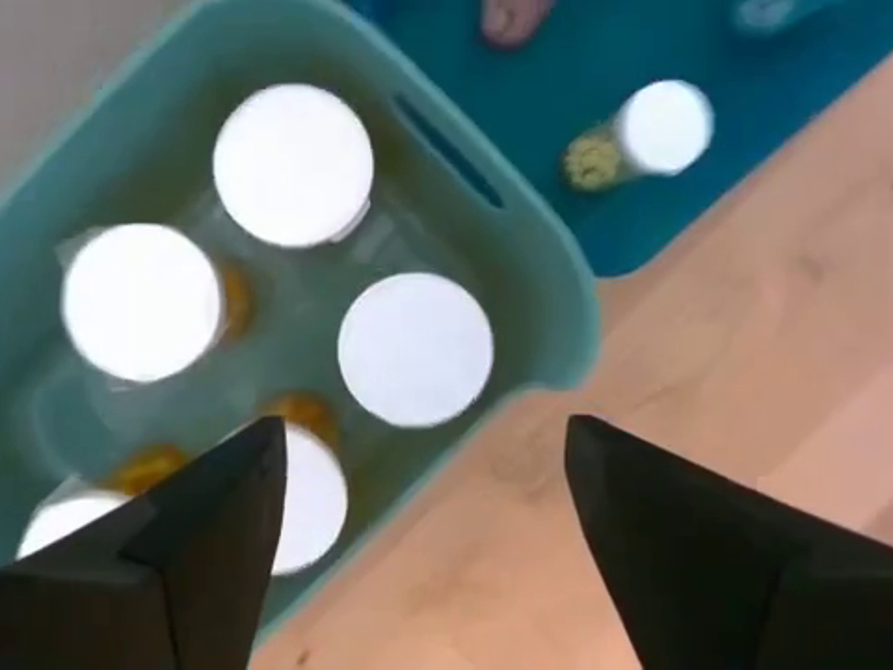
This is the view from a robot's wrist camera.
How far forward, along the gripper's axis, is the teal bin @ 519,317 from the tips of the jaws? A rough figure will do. 10 cm
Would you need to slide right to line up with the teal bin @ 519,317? yep
